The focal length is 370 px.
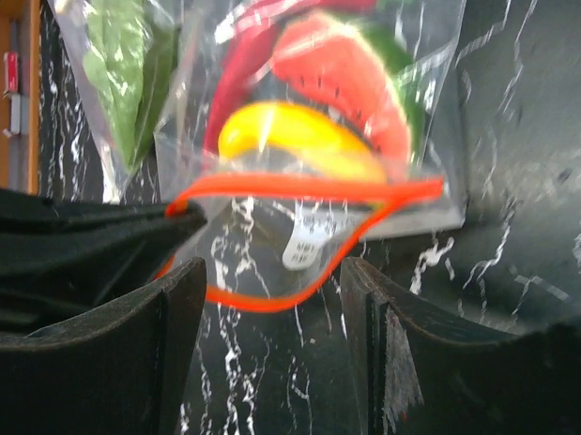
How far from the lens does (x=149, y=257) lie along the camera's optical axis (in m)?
0.22

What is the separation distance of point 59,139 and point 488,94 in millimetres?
608

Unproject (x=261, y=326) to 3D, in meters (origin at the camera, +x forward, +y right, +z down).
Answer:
(0.308, -0.024, 0.092)

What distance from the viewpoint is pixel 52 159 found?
0.60 metres

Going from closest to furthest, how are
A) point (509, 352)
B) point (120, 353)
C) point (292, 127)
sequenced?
point (509, 352) < point (120, 353) < point (292, 127)

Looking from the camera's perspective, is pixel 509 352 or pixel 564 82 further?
pixel 564 82

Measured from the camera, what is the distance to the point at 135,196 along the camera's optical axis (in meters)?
0.43

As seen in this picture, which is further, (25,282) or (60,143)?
(60,143)

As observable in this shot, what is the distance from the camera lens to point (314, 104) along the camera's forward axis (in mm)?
263

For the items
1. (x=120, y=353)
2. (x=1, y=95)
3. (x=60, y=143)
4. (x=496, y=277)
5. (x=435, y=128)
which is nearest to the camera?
(x=120, y=353)

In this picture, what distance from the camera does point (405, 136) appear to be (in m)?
0.21

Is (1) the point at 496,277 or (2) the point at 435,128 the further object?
(2) the point at 435,128

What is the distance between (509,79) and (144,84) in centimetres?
28.2

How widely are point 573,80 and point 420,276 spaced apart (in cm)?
12.9

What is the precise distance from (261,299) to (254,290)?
0.01 meters

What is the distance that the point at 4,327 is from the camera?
0.559ft

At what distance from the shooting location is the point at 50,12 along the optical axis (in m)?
0.61

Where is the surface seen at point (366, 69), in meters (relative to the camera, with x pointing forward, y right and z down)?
(0.210, 0.043, -0.084)

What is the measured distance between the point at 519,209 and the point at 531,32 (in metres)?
0.09

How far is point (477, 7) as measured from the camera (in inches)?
8.22

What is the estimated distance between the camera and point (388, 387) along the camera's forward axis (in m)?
0.09

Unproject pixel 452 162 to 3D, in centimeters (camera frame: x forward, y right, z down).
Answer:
(21.6, 9.6, -3.2)

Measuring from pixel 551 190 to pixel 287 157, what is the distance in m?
0.15
